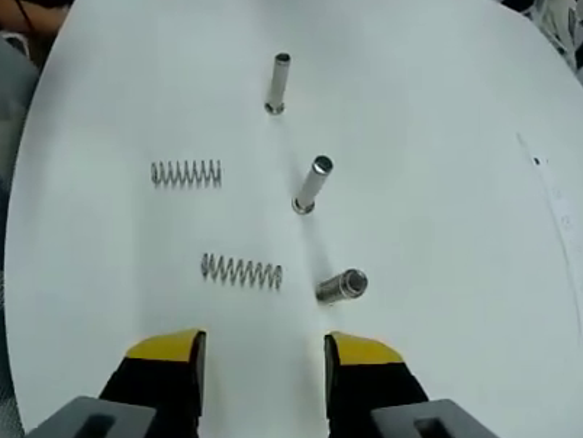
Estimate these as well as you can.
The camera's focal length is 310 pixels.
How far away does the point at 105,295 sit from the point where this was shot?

6.9 inches

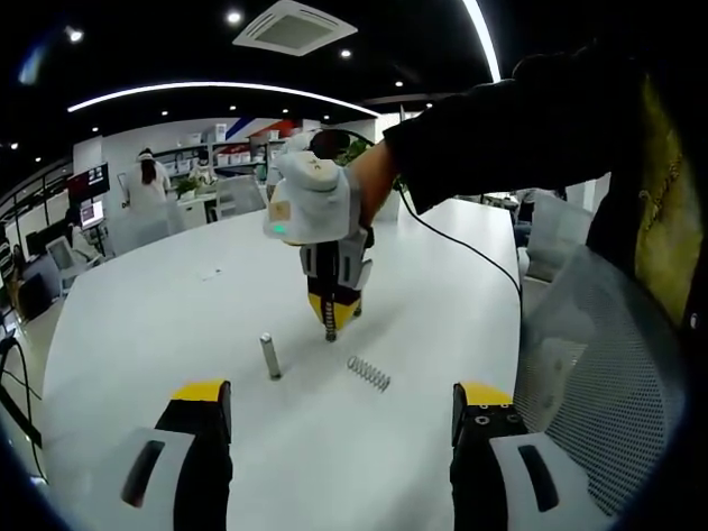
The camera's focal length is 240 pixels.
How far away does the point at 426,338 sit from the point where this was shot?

11.9 inches

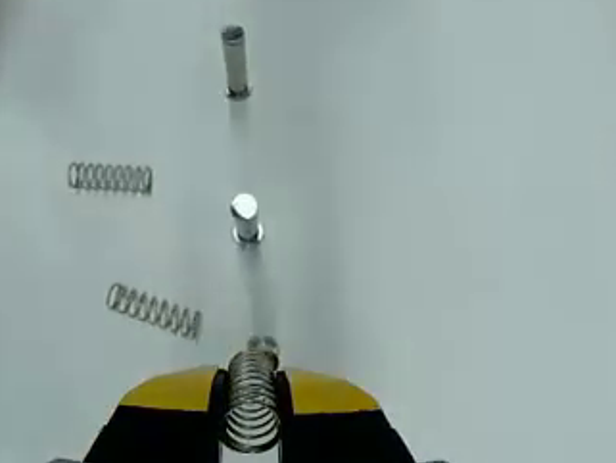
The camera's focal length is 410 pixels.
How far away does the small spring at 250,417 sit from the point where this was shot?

4.1 inches

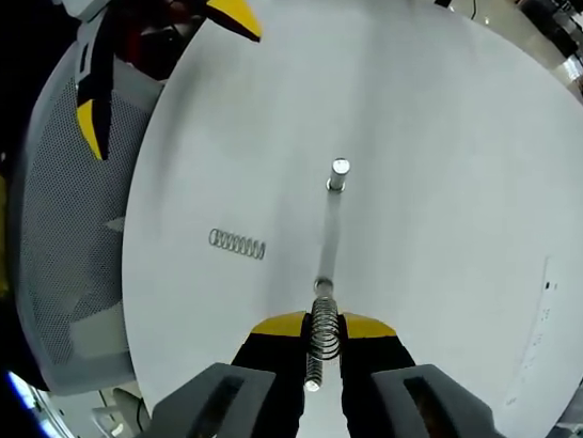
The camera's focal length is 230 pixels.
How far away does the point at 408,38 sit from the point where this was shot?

8.1 inches

